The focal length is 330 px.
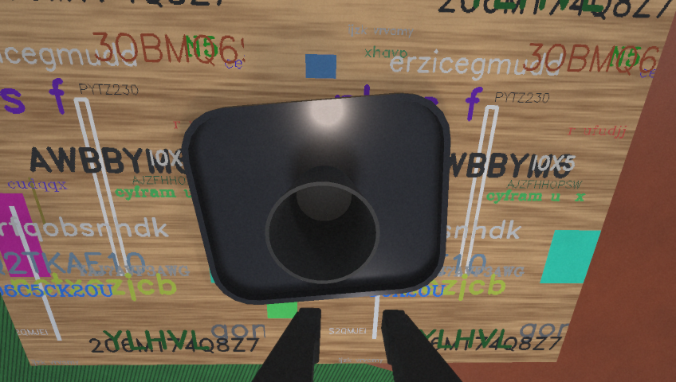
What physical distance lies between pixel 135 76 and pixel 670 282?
62.2 centimetres

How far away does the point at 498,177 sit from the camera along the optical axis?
1.097 ft

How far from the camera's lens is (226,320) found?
0.389 m

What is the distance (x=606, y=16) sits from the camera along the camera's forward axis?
0.932ft

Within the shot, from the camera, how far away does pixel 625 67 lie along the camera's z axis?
0.983 ft

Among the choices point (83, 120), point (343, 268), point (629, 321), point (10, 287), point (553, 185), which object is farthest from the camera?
point (629, 321)

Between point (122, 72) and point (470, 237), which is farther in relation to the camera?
point (470, 237)

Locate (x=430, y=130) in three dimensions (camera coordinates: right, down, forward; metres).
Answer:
(0.089, -0.059, 0.312)

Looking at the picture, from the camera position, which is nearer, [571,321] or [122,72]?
[122,72]

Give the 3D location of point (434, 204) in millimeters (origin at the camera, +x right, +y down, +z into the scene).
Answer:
(100, 14, 339)

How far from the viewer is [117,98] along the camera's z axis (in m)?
0.297

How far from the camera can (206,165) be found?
319 mm

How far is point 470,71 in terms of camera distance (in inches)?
11.70

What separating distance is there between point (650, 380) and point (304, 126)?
577 millimetres

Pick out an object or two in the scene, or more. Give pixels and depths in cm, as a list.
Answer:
- cup (322, 228): 32.8 cm
- tray (298, 140): 31.2 cm

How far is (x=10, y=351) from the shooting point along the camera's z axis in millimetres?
1307

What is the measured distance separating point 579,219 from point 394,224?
0.203m

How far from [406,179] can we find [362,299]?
0.156 metres
